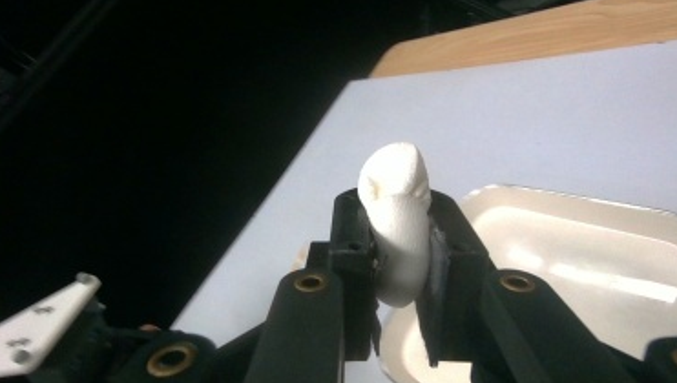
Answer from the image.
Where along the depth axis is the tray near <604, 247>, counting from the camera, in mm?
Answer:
Approximately 218 mm.
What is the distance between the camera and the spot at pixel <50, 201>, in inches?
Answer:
Approximately 33.9 in.
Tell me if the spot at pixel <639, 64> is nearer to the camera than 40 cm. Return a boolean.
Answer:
true
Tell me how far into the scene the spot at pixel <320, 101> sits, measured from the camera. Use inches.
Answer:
It's roughly 43.9 in from the lens.
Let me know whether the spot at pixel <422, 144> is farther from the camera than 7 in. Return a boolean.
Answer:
true
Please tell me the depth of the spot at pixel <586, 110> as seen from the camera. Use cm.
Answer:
About 28.3 cm from the camera.
